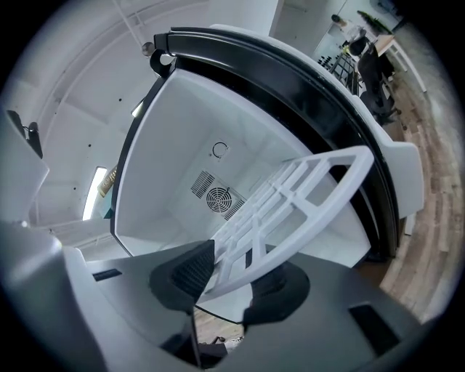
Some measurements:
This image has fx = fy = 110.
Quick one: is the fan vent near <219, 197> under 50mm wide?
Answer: Nope
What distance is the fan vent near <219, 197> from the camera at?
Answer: 332mm
